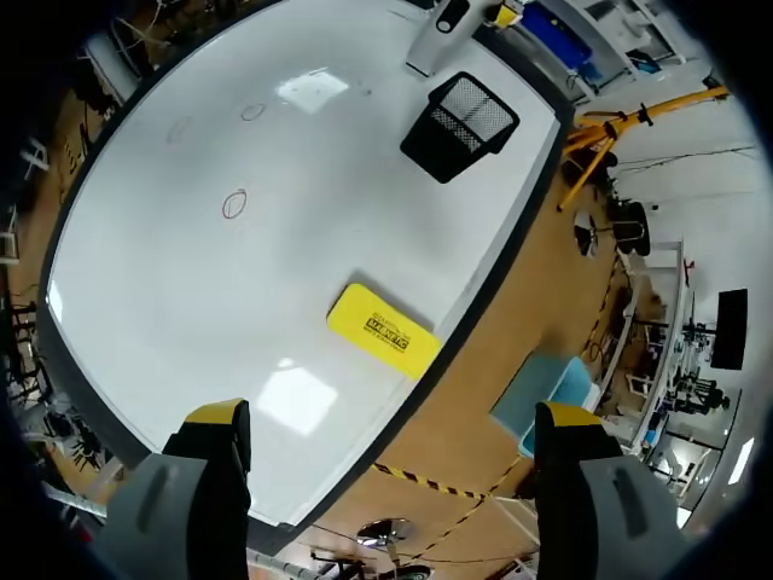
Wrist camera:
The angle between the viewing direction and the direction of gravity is 14°.
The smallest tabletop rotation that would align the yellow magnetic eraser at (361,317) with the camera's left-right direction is 35°.
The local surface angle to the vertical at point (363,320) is 87°.
